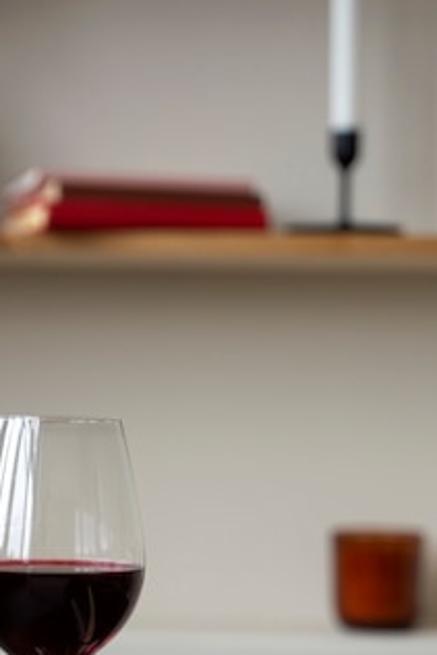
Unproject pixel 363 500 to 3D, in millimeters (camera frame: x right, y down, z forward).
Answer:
(185, 220, 2353)

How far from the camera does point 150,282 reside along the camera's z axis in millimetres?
2381

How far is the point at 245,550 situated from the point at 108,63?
2.14ft

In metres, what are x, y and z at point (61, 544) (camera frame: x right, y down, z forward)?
(-0.09, 0.12, 1.04)

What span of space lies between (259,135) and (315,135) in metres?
0.07

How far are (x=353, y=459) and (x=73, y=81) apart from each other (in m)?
0.60

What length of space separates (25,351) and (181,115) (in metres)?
0.36

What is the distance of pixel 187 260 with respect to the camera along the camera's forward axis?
2.20 metres

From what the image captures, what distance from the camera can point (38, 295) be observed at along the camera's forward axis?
7.81 feet

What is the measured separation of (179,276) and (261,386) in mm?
176

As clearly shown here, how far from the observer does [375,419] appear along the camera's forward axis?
2.37 m

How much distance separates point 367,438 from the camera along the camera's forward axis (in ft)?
7.75

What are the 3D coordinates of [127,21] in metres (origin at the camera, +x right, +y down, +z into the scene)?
(-0.12, -0.39, 2.41)

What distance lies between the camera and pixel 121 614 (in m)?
1.08

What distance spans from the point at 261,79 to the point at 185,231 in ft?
1.16

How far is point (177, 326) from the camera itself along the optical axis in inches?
93.4

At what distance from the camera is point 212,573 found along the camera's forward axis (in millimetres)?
2348

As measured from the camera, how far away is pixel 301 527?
2352mm
